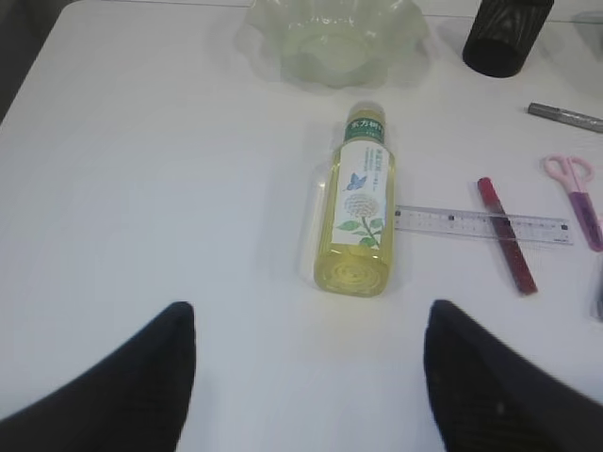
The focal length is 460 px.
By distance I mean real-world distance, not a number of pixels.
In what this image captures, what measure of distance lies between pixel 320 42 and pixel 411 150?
0.717ft

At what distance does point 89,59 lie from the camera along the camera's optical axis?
57.9 cm

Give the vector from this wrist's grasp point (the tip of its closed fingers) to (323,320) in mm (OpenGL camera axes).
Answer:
(15, -59, -263)

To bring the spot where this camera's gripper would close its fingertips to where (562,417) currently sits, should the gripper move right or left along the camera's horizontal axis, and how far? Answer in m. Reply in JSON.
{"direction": "right", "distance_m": 0.036}

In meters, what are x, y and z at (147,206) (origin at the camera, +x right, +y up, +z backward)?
(-0.148, 0.004, -0.444)

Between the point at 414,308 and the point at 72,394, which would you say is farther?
the point at 414,308

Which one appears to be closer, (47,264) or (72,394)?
(72,394)

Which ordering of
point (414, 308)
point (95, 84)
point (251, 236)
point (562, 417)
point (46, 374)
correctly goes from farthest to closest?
point (95, 84), point (251, 236), point (414, 308), point (46, 374), point (562, 417)

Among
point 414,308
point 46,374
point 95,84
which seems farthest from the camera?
point 95,84

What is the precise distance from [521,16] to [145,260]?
0.498 m

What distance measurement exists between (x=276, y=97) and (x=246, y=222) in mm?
190

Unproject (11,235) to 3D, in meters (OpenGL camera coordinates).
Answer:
(-0.257, -0.022, -0.415)

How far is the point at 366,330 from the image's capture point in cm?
38.1

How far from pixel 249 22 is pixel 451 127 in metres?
0.290

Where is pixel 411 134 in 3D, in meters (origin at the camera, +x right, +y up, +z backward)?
(0.125, 0.088, -0.532)

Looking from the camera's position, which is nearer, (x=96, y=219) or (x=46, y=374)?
(x=46, y=374)

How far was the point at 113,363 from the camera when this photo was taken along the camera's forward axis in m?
0.088

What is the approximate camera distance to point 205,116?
1.735 ft

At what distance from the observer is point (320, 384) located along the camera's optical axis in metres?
0.351

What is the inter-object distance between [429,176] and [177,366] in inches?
16.85

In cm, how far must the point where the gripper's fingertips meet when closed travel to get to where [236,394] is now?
25.0

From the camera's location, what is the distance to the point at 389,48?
0.614 metres

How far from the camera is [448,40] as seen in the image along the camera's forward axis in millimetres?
657

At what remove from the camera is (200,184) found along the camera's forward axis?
0.467 meters

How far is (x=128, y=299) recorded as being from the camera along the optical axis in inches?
15.11

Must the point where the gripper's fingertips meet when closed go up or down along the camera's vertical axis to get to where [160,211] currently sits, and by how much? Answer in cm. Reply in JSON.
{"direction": "up", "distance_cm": 3.1}

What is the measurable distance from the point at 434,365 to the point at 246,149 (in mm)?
413
